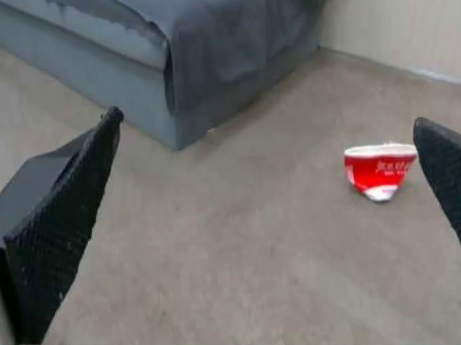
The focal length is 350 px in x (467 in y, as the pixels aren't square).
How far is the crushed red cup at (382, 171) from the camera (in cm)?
71.7
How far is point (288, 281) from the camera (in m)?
0.581
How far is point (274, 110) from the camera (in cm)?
101.9
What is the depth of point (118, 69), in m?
0.913
